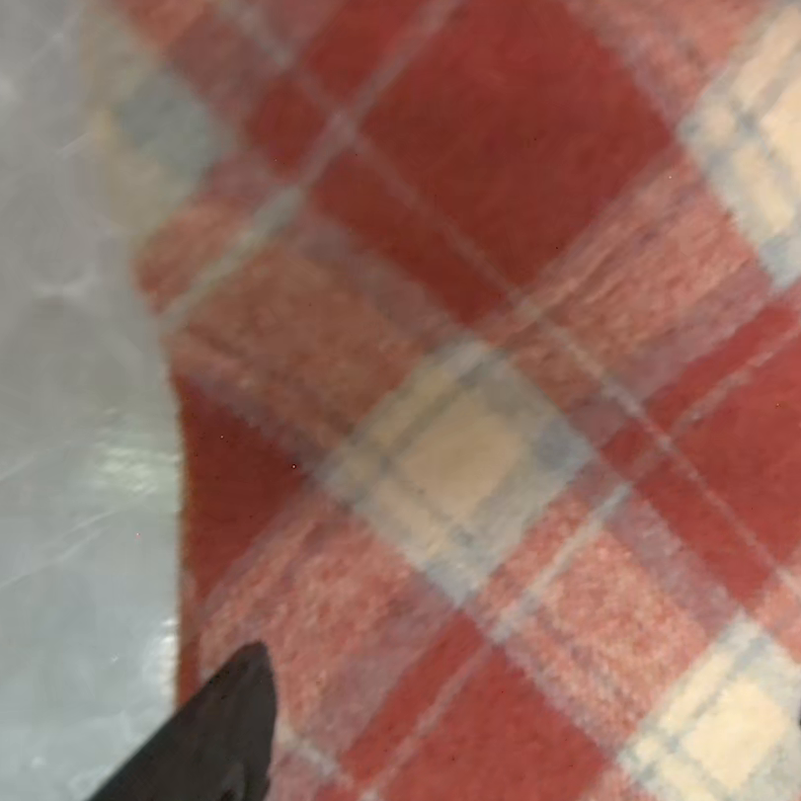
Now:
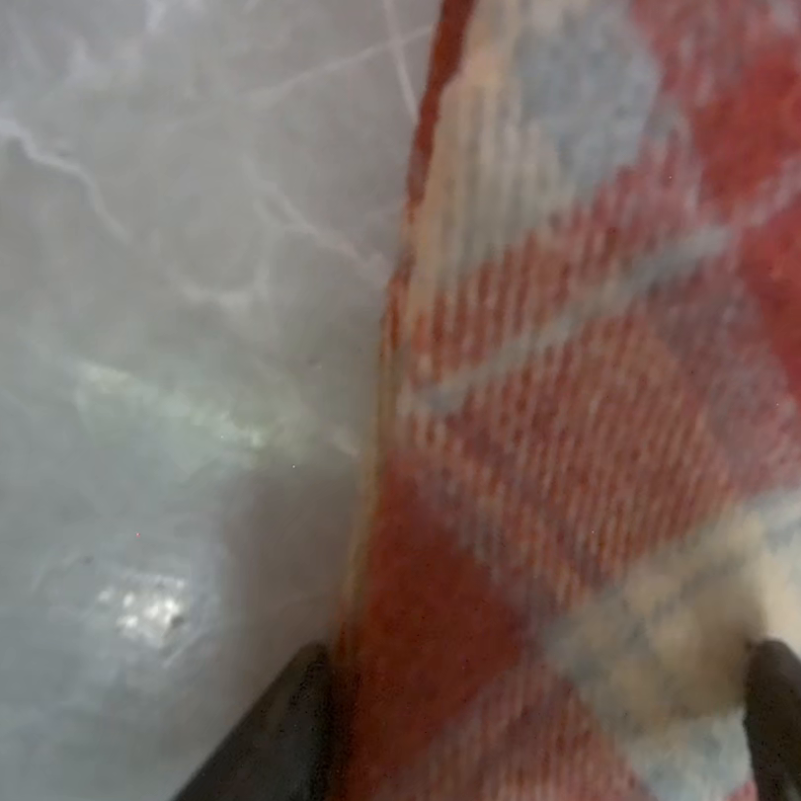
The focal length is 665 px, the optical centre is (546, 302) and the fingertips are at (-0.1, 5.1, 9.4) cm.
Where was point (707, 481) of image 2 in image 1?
[396, 347]
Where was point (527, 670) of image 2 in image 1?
[310, 498]
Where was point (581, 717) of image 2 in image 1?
[362, 525]
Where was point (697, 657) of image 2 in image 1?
[428, 468]
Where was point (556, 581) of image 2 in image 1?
[313, 431]
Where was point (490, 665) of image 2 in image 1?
[279, 497]
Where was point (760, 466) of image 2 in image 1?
[426, 331]
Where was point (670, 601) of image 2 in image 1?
[404, 435]
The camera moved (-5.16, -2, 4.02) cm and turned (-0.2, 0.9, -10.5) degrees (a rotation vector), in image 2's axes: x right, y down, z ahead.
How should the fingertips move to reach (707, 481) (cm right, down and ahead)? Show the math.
Match in image 1: (396, 347)
Lens distortion: small
Corrected for the turn = (396, 347) rotated by (0.2, -0.9, 10.5) degrees = (380, 316)
Disparity in x = 380 - 707 = -327 px
Pixels from centre = 380 - 546 = -166 px
Depth = (focal length * move right - pixels from centre * move ahead) / disparity = (665 * (-5.16) - (-166) * 4.02) / (-327) = (-3431.4 - (-667.32)) / (-327) = -2764.08 / (-327) = 8.5 cm
Right of the camera ≈ 2.1 cm
Down from the camera ≈ 2.1 cm
Offset = (right, down, depth) - fingertips = (2.1, 2.1, 8.5) - (-0.1, 5.1, 9.4) = (2.2, -3.0, -0.9) cm
Between the fingers? no
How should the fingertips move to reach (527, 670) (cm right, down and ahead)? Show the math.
Match in image 1: (310, 498)
Lens distortion: small
Corrected for the turn = (310, 498) rotated by (0.2, -0.9, 10.5) degrees = (267, 449)
Disparity in x = 267 - 527 = -260 px
Pixels from centre = 267 - 546 = -279 px
Depth = (focal length * move right - pixels from centre * move ahead) / disparity = (665 * (-5.16) - (-279) * 4.02) / (-260) = (-3431.4 - (-1121.58)) / (-260) = -2309.82 / (-260) = 8.9 cm
Right of the camera ≈ -0.2 cm
Down from the camera ≈ 4.6 cm
Offset = (right, down, depth) - fingertips = (-0.2, 4.6, 8.9) - (-0.1, 5.1, 9.4) = (-0.1, -0.5, -0.5) cm
Between the fingers? yes
